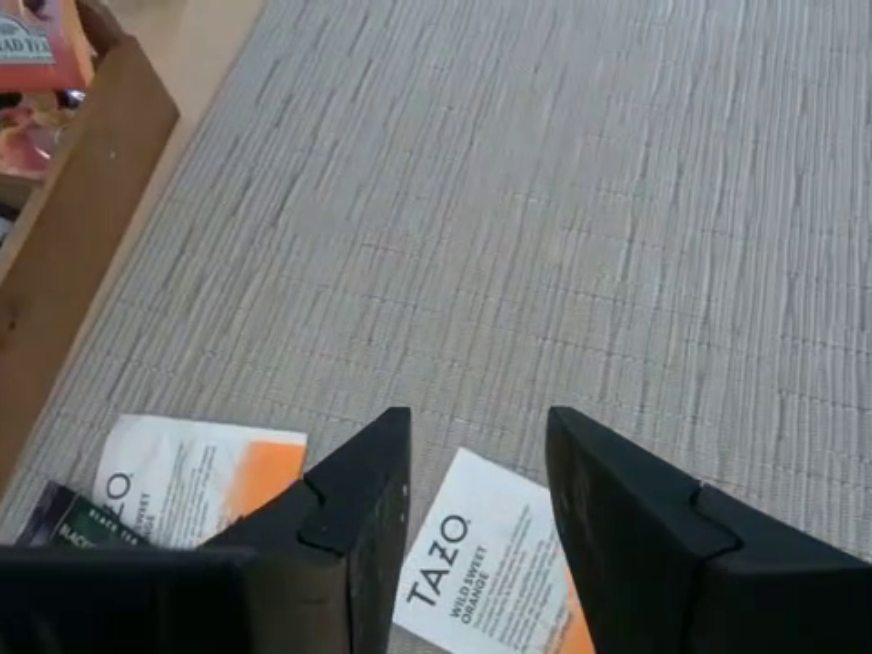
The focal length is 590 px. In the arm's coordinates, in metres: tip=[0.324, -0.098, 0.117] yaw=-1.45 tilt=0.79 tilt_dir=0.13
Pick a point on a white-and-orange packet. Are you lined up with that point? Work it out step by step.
White-and-orange packet: pixel (478, 573)
Spot straight below the gripper: (442, 526)
Error right in the picture: about 0.012 m
Error up in the picture: about -0.017 m
Picture right, in the arm's axes = (cos(yaw), sin(yaw)) = (cos(-1.45), sin(-1.45)) = (0.121, -0.993)
Picture up, in the arm's axes = (-sin(yaw), cos(yaw)) = (0.993, 0.121)
Move = error right * picture right + error up * picture up = 0.012 * (0.121, -0.993) + (-0.017) * (0.993, 0.121) = (-0.015, -0.014) m
New position = tip + move = (0.324, -0.098) + (-0.015, -0.014) = (0.309, -0.112) m
Distance to move = sqrt((-0.015)^2 + (-0.014)^2) = 0.021 m
Lined up (within 0.02 m)? 0.021 >= 0.02, so no
